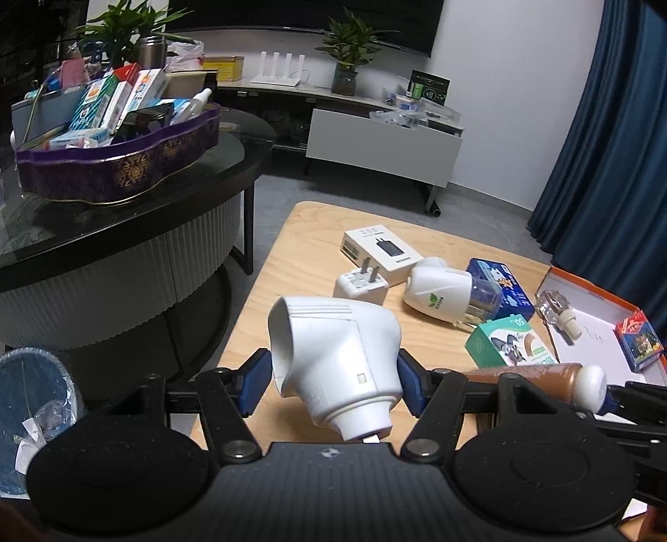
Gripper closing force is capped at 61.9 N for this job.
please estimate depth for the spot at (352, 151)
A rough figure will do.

114 centimetres.

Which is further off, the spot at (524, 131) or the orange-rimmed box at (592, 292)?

The spot at (524, 131).

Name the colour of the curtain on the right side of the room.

Dark blue

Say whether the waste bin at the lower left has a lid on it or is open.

The waste bin is open at the top.

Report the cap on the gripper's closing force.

61.9 N

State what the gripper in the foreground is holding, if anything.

It is holding a white plastic object with a curved, angled body between its blue-padded fingers.

